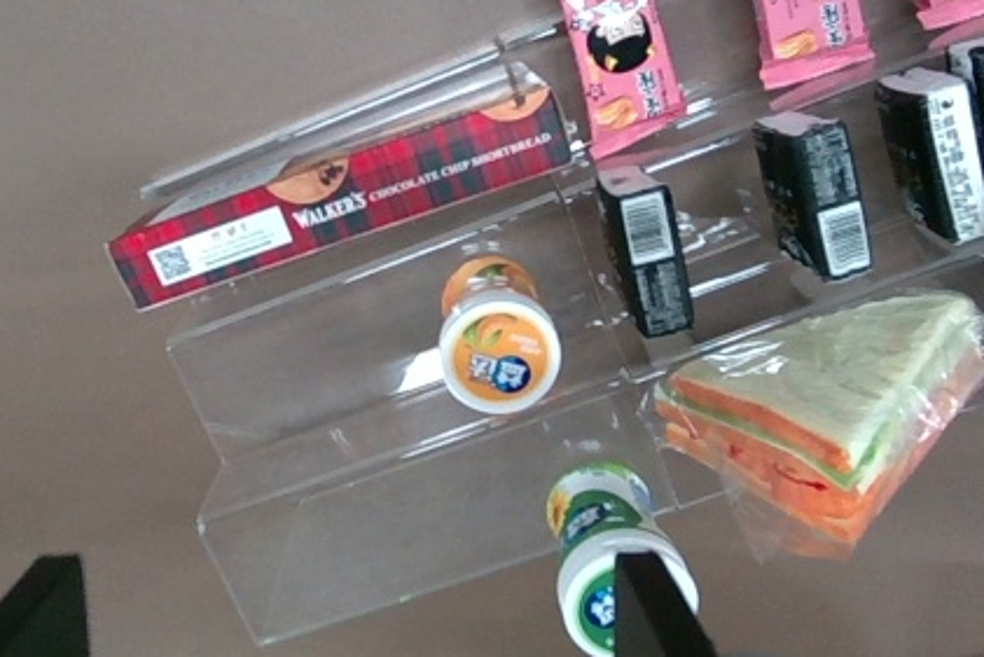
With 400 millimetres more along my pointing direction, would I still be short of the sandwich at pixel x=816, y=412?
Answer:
no
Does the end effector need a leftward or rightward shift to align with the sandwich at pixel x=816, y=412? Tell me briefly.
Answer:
Right, no doubt.
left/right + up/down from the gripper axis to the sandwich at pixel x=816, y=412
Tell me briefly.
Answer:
Go 161 millimetres to the right and 31 millimetres down.
